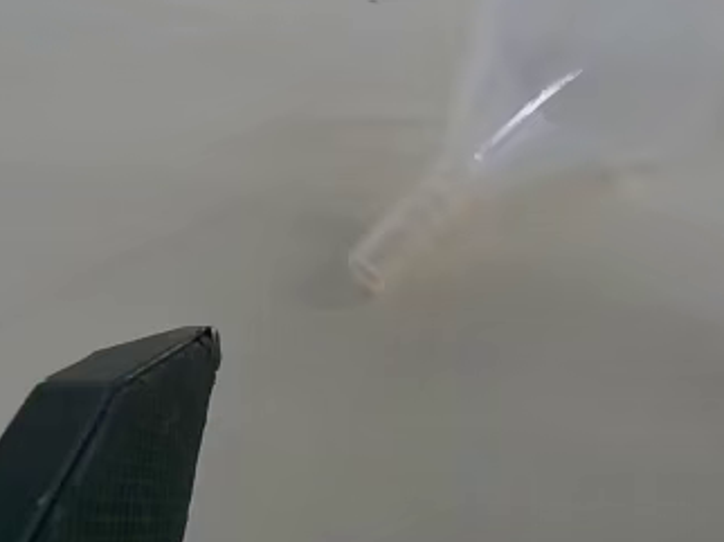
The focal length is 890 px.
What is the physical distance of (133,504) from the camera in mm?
76

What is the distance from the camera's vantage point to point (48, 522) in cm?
6.3

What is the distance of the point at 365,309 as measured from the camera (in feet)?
0.603

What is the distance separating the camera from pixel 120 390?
7.7cm

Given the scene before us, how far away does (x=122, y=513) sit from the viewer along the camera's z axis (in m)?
0.074
